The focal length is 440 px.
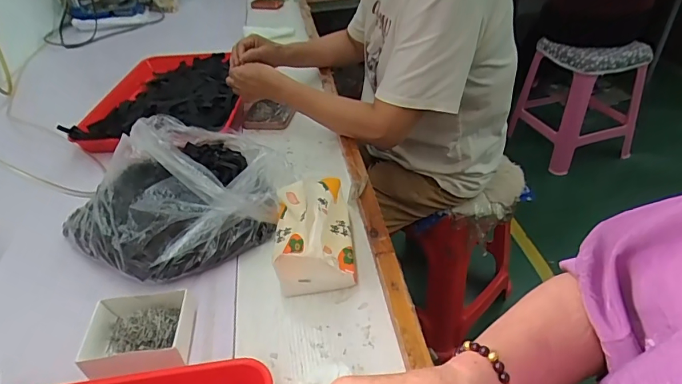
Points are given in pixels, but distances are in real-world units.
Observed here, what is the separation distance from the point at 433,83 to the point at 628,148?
4.555 feet

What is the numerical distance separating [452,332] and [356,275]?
690 mm

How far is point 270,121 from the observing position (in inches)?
33.04

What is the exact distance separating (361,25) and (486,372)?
0.830 m

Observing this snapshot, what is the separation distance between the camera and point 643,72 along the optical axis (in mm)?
1520

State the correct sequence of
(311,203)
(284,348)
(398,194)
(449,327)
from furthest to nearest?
(449,327) → (398,194) → (311,203) → (284,348)

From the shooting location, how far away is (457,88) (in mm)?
694

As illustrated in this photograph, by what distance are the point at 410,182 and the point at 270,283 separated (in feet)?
1.316

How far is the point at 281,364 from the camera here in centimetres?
46.2

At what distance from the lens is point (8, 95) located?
1.009m

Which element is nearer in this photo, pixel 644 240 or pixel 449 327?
pixel 644 240

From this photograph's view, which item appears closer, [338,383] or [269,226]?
[338,383]

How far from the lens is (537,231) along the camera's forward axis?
5.888ft

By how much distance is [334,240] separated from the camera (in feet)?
1.781

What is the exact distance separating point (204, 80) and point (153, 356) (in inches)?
27.44

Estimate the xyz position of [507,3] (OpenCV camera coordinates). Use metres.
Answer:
(0.255, -0.289, 0.669)

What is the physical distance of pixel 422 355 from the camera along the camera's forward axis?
1.408ft

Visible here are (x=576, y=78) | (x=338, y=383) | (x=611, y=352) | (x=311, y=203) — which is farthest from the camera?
(x=576, y=78)

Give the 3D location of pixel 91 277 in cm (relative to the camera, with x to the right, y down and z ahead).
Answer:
(-33.3, 11.4, 58.4)

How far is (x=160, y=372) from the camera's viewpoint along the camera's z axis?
42.4cm

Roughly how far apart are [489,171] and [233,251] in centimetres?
54.3

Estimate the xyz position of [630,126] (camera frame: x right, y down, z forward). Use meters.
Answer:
(1.073, -0.242, 1.618)

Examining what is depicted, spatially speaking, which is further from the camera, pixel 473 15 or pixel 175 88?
pixel 175 88
